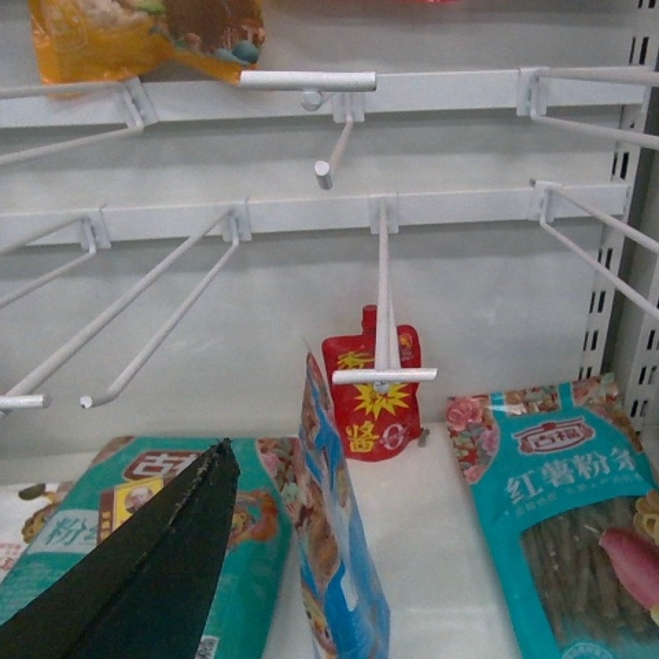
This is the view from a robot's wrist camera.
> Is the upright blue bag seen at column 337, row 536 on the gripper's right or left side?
Left
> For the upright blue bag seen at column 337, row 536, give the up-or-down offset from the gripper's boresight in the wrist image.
Down 7.2 in
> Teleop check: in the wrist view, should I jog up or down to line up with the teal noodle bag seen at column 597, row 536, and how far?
Down 11.3 in
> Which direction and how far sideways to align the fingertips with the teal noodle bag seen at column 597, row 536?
Right 5.7 in
